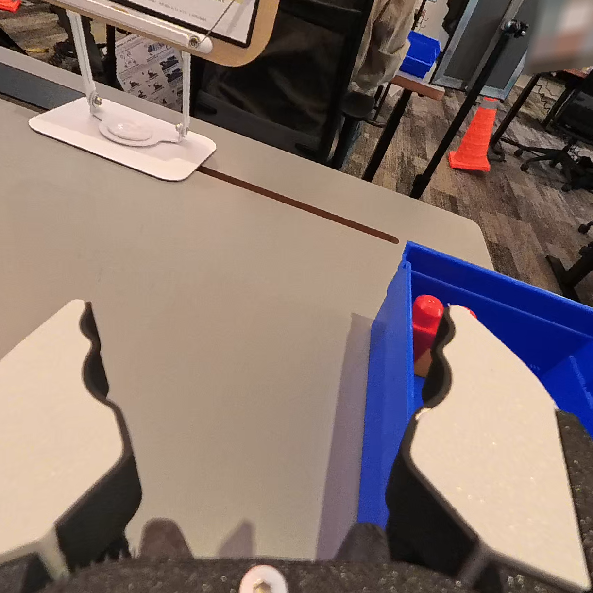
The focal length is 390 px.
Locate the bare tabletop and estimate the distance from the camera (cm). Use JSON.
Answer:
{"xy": [53, 234], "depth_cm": 38.3}

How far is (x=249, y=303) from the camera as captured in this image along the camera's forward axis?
40.0 cm

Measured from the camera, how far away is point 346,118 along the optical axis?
123.2cm

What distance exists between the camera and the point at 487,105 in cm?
326.1

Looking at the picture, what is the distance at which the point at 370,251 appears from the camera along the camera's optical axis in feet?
1.793

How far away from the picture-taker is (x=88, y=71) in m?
0.550

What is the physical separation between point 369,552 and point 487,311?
0.388 metres

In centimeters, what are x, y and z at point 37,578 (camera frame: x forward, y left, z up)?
(5.1, 3.8, -4.1)

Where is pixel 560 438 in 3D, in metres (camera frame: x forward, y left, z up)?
(0.078, -0.051, -0.028)

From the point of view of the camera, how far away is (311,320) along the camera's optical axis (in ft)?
1.348

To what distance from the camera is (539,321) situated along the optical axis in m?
0.397

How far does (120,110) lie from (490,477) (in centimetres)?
71.5

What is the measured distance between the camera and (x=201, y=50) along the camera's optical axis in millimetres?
465

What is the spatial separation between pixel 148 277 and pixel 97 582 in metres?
0.364
